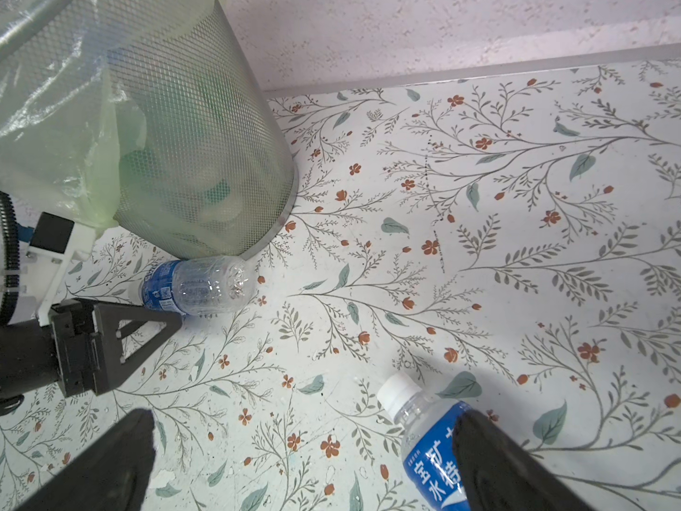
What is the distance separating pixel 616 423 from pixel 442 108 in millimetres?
337

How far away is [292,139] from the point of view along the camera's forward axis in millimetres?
480

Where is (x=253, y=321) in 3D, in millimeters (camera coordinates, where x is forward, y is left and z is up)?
(362, 104, -72)

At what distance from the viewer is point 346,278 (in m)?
0.352

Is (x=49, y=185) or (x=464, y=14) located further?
(x=464, y=14)

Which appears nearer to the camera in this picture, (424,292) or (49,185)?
(49,185)

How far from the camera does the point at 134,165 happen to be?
9.54 inches

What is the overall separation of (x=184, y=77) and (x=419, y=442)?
12.23 inches

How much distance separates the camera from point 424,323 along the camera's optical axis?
30.9 cm

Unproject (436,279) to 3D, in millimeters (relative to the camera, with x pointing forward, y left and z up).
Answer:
(324, -93, -22)

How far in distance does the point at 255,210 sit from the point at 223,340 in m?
0.149

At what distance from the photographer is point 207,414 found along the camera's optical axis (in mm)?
328

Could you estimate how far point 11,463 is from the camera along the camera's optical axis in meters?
0.372

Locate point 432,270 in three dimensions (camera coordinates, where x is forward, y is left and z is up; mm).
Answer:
(329, -90, -13)

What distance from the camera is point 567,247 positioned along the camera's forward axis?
0.999ft

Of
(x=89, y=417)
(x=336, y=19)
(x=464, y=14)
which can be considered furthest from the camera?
(x=336, y=19)

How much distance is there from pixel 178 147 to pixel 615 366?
384 mm

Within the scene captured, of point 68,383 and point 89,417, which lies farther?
point 89,417

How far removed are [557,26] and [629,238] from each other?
0.267 meters

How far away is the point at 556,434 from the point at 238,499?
0.268 metres

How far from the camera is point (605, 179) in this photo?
32.1cm

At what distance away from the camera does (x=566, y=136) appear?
0.351 metres

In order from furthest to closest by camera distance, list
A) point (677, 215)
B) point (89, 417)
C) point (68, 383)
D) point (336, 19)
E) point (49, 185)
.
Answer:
1. point (336, 19)
2. point (89, 417)
3. point (677, 215)
4. point (68, 383)
5. point (49, 185)
